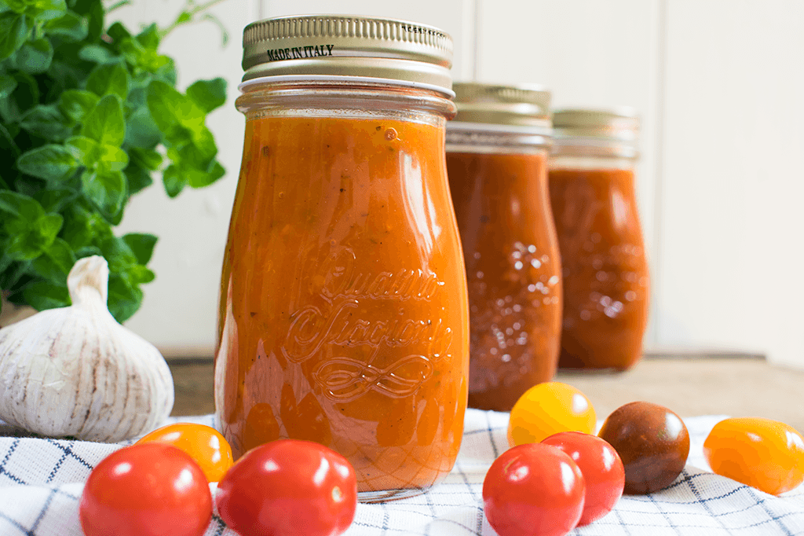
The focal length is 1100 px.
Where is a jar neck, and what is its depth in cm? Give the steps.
Location: (345, 101)
Opposite edges: (238, 98), (454, 104)
Size in the image = sqrt((454 - 238)^2 + (104 - 98)^2) = 216 px
True size ≈ 6.2 cm
Distance from the camera = focal length * true size / size in the image = 1100 * 6.2 / 216 = 31.6 cm
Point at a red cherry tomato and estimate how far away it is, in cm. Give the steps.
Location: (593, 471)
Opposite edges: (574, 431), (610, 511)
Size in the image = sqrt((610 - 574)^2 + (511 - 431)^2) = 88 px
True size ≈ 2.5 cm
Distance from the camera = focal length * true size / size in the image = 1100 * 2.5 / 88 = 31.2 cm
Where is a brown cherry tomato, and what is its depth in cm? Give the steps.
Location: (647, 445)
Opposite edges: (628, 404), (666, 486)
Size in the image = sqrt((666 - 628)^2 + (486 - 404)^2) = 90 px
True size ≈ 2.8 cm
Distance from the camera = focal length * true size / size in the image = 1100 * 2.8 / 90 = 34.2 cm
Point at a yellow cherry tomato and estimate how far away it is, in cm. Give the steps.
Location: (197, 446)
Opposite edges: (158, 428), (232, 463)
Size in the image = sqrt((232 - 158)^2 + (463 - 428)^2) = 82 px
True size ≈ 2.4 cm
Distance from the camera = focal length * true size / size in the image = 1100 * 2.4 / 82 = 32.2 cm
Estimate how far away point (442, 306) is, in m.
0.327
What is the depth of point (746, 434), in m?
0.346
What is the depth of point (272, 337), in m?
0.317
